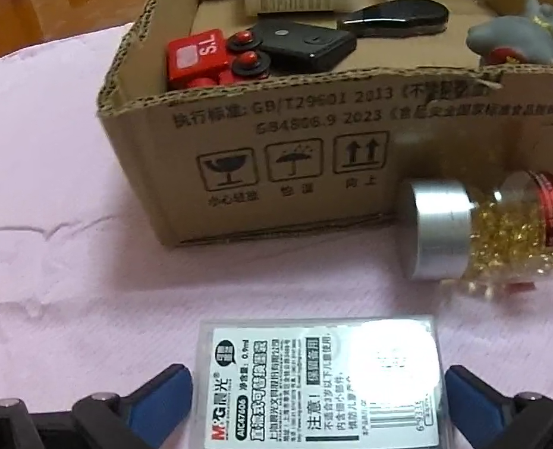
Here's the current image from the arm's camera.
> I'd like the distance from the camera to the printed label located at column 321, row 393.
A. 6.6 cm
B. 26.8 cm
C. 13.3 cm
C. 13.3 cm
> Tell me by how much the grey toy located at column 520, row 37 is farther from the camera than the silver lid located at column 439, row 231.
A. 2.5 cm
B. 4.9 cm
B. 4.9 cm
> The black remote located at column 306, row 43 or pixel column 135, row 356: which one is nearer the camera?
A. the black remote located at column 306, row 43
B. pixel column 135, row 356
B. pixel column 135, row 356
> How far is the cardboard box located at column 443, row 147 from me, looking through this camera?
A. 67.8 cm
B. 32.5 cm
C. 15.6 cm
C. 15.6 cm
